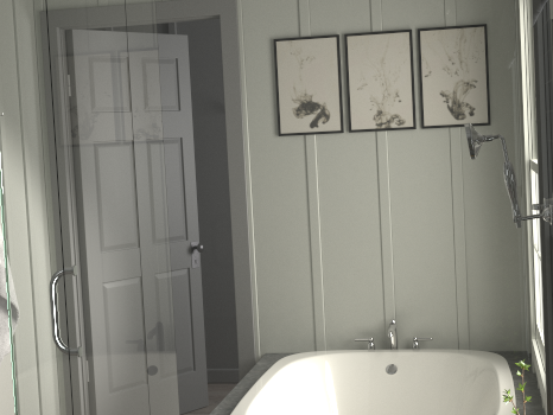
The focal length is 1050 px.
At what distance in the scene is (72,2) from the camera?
7.09 ft

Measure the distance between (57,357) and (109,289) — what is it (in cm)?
19

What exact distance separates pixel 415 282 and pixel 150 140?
2.01 feet

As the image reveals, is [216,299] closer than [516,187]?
No

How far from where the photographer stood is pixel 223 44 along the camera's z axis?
2109 mm

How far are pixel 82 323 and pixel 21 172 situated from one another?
0.34m

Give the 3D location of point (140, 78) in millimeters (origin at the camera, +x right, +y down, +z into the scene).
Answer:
(-279, -265, 2148)

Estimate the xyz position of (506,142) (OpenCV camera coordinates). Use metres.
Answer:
(0.44, -0.12, 2.02)

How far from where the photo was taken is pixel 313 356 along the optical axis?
212 cm

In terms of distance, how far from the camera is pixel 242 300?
214 cm

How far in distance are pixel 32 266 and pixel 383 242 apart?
2.45 feet

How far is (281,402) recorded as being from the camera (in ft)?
7.03

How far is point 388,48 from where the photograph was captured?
205 centimetres

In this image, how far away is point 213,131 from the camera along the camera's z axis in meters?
2.13

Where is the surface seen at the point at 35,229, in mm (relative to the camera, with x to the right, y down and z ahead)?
(-513, 47, 2216)

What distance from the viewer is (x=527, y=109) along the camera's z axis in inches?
79.0

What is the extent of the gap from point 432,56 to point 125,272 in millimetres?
767

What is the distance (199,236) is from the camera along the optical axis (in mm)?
2149

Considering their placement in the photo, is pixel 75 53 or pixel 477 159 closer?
pixel 477 159

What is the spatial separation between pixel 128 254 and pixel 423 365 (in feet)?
2.11
